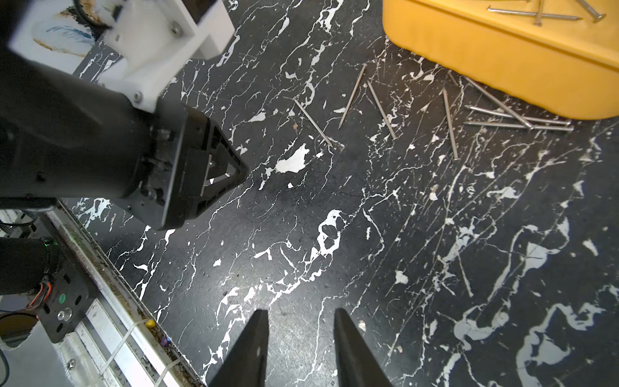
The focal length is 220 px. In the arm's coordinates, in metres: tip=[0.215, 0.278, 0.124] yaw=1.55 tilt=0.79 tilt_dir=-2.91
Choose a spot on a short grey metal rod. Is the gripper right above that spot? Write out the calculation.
Short grey metal rod: pixel (469, 106)
Going straight down, the gripper lands at: (331, 292)
Gap right in the image ≈ 0.136 m
Gap up in the image ≈ 0.156 m
Image right, in the arm's axes = (cos(yaw), sin(yaw)) = (cos(1.55), sin(1.55)) = (0.021, 1.000)
Image up, in the arm's axes = (-sin(yaw), cos(yaw)) = (-1.000, 0.021)
Move = gap right * image right + gap up * image up = 0.136 * (0.021, 1.000) + 0.156 * (-1.000, 0.021) = (-0.153, 0.139) m
Goal = tip + move = (0.215, 0.278) + (-0.153, 0.139) = (0.062, 0.417) m
Length of the move = sqrt((-0.153)^2 + 0.139^2) = 0.207 m
Lined up (within 0.02 m)? 0.207 >= 0.02, so no
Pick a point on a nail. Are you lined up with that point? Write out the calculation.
Nail: pixel (516, 116)
Going straight down, the gripper lands at: (331, 292)
Gap right in the image ≈ 0.166 m
Gap up in the image ≈ 0.138 m
Image right, in the arm's axes = (cos(yaw), sin(yaw)) = (cos(1.55), sin(1.55)) = (0.021, 1.000)
Image up, in the arm's axes = (-sin(yaw), cos(yaw)) = (-1.000, 0.021)
Move = gap right * image right + gap up * image up = 0.166 * (0.021, 1.000) + 0.138 * (-1.000, 0.021) = (-0.135, 0.169) m
Goal = tip + move = (0.215, 0.278) + (-0.135, 0.169) = (0.080, 0.447) m
Length of the move = sqrt((-0.135)^2 + 0.169^2) = 0.216 m
Lined up (within 0.02 m)? 0.216 >= 0.02, so no
